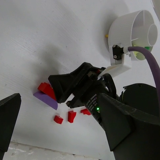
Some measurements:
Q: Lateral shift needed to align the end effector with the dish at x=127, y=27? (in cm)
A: Right 18.4 centimeters.
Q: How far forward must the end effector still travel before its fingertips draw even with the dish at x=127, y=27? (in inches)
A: 10.2 inches.
